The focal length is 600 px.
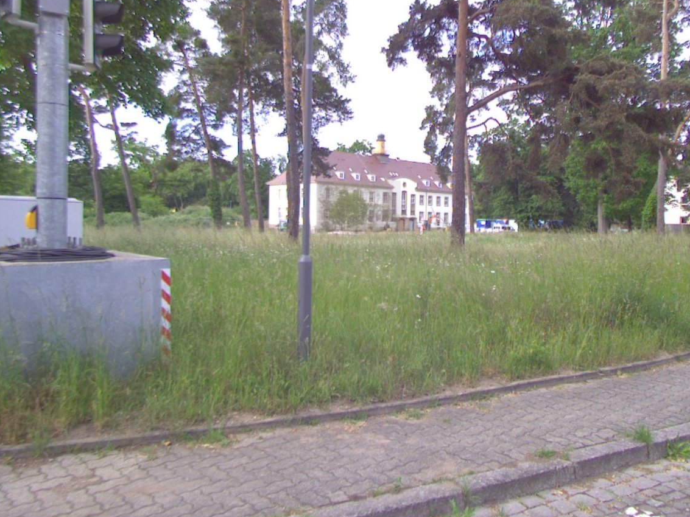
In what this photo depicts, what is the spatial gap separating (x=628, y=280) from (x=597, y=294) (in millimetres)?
610

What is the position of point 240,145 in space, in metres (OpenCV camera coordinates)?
(-7.53, -7.98, 44.60)

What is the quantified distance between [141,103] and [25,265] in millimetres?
14305

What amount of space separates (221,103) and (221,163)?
15.2 metres

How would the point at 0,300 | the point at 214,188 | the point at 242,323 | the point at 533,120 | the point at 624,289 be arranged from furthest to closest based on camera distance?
the point at 214,188, the point at 533,120, the point at 624,289, the point at 242,323, the point at 0,300

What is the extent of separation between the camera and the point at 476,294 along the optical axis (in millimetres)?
6769

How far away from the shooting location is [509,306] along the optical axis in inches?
258

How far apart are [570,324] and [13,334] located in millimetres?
5111

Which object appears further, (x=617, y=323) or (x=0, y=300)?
(x=617, y=323)

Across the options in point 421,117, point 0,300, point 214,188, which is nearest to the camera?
point 0,300

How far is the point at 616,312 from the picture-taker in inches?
277

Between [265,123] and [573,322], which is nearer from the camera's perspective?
[573,322]

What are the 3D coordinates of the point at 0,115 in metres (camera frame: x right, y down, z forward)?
(-9.61, -3.87, 17.58)

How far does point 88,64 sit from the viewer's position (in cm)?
513

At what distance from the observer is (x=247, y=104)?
51.5m

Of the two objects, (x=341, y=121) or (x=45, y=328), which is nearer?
(x=45, y=328)

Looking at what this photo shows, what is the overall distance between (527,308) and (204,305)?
134 inches

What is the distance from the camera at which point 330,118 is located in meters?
57.3

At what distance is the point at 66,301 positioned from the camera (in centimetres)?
450

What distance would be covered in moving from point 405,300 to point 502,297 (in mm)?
1380

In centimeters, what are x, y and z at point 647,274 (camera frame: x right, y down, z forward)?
(361, 19, 696)

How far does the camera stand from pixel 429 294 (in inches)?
264

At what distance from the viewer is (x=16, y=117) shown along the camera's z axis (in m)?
17.8
